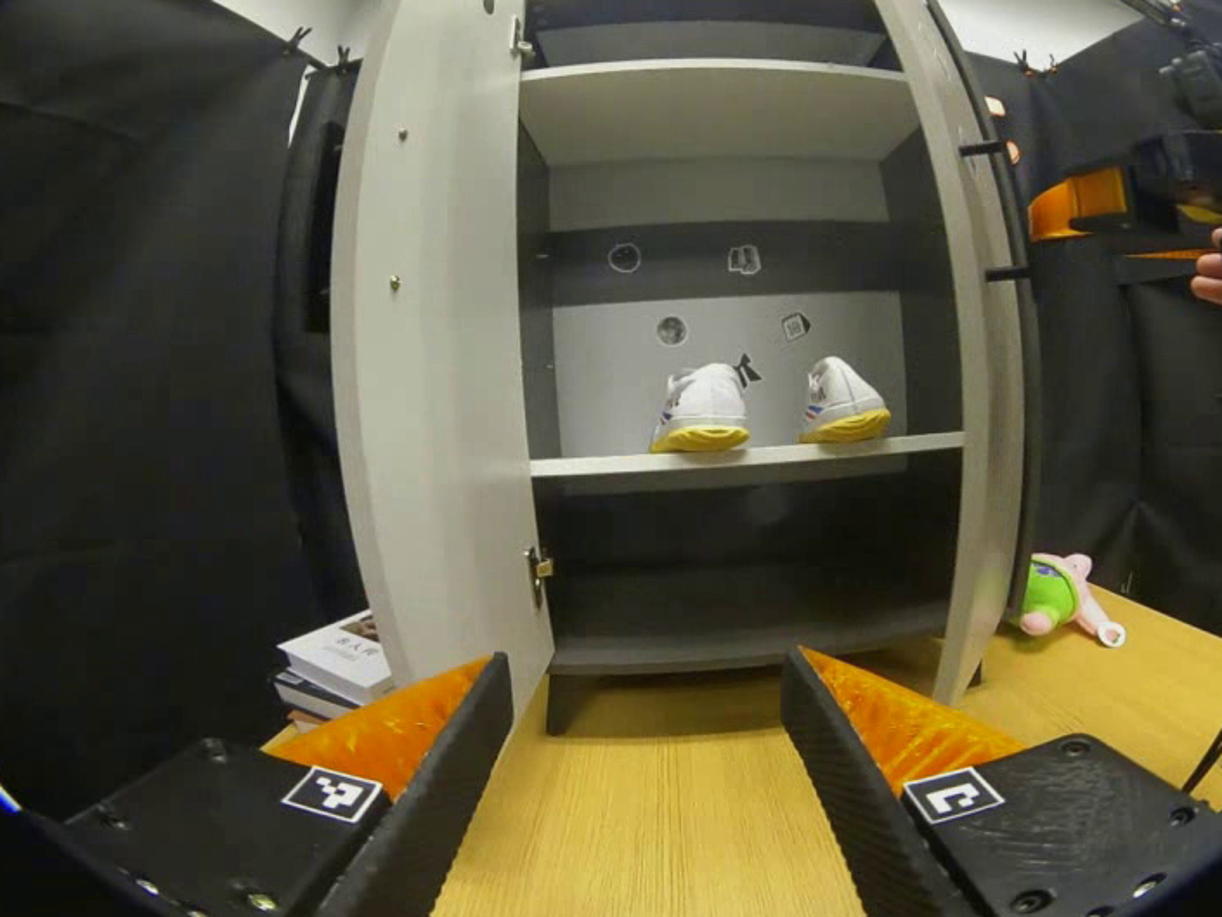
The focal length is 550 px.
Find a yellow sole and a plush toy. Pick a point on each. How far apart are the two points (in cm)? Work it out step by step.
Yellow sole: pixel (865, 425), depth ≈ 42.9 cm
Plush toy: pixel (1058, 598), depth ≈ 49.9 cm
Difference across the image ≈ 38.0 cm
Depth difference = 49.9 - 42.9 = 7.0 cm
Straight-line distance = √(difference across the image² + depth difference²) = √(38.0² + 7.0²) = 38.6 cm
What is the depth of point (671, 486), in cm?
70.2
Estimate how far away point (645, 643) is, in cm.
47.0
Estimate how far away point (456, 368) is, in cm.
33.1
